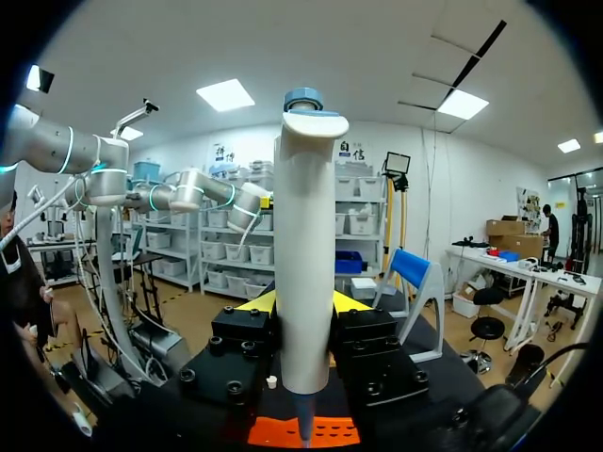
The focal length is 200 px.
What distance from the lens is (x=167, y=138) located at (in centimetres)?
301.7

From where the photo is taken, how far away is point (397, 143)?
259.6 centimetres

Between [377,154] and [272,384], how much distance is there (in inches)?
113.38

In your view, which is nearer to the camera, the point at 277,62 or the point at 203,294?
the point at 277,62

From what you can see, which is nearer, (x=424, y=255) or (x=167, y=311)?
(x=167, y=311)

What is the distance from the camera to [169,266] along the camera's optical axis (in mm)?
2557

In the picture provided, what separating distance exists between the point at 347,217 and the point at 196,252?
2.276 metres

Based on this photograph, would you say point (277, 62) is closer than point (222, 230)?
Yes

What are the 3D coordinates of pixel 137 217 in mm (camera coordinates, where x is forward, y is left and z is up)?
(2729, 3153, 56)

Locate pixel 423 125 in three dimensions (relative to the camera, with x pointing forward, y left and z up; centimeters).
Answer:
(246.5, -185.0, 148.1)

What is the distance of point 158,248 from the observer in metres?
2.588

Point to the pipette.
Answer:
[304, 246]

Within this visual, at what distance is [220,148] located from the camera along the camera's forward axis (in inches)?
116.43

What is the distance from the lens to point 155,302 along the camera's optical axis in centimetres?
129.1

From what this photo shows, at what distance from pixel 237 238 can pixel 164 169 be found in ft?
7.276

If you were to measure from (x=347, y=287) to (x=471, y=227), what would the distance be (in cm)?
285.7

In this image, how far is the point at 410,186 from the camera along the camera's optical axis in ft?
8.384

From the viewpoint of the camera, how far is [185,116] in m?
2.362
